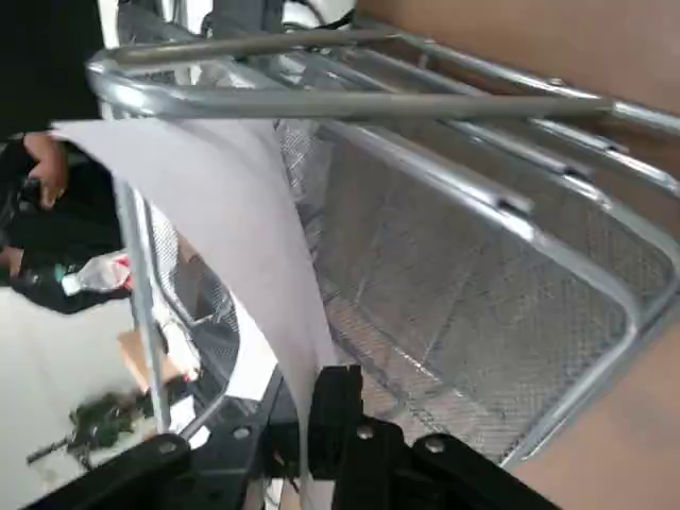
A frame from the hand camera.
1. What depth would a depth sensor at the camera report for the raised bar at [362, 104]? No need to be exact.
about 15cm
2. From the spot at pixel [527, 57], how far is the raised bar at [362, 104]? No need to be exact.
about 19cm
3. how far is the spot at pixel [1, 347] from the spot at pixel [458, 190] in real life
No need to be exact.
about 498cm
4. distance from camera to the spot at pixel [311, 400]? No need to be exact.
about 13cm
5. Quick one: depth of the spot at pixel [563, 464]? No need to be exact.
about 36cm
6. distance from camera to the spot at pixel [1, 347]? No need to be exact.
about 382cm
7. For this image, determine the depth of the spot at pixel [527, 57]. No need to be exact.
about 28cm
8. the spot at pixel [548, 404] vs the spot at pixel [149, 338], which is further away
the spot at pixel [149, 338]
